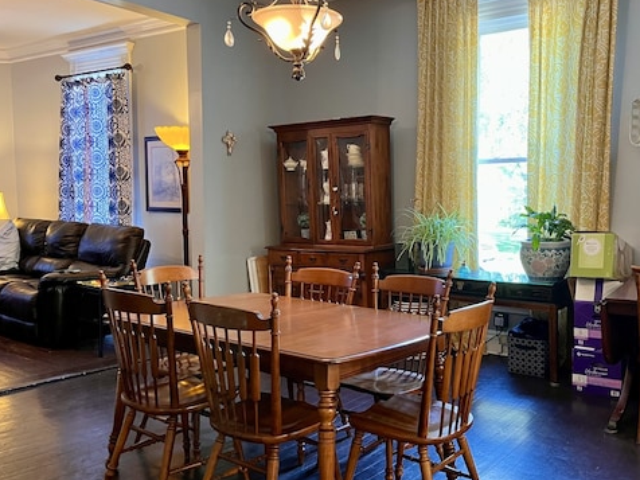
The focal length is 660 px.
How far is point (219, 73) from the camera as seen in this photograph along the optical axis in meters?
5.61

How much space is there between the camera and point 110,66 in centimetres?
698

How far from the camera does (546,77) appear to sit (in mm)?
4620

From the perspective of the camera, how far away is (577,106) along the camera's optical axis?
177 inches

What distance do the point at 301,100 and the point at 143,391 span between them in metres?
3.74

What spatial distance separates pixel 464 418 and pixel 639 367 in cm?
194

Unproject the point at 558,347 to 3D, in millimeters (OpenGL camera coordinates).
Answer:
(1705, -768, -4608)

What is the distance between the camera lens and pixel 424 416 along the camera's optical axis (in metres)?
2.34

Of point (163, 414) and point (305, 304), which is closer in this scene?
point (163, 414)

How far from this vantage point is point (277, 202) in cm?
617

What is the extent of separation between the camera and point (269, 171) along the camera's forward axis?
613cm

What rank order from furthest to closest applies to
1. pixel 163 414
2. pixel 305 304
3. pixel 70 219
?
pixel 70 219 → pixel 305 304 → pixel 163 414

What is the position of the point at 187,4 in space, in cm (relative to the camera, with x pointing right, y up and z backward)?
(-103, 184, -528)

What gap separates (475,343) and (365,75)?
3.78 metres

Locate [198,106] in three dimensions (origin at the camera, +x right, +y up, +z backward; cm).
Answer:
(-99, 109, -549)

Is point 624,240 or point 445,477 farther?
point 624,240

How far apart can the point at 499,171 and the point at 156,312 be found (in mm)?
3322

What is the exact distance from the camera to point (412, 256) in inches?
204

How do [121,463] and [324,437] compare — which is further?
[121,463]

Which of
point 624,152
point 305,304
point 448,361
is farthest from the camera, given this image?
point 624,152

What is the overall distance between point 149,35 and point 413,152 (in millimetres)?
2987

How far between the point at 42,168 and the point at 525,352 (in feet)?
19.6

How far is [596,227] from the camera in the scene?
4455 mm
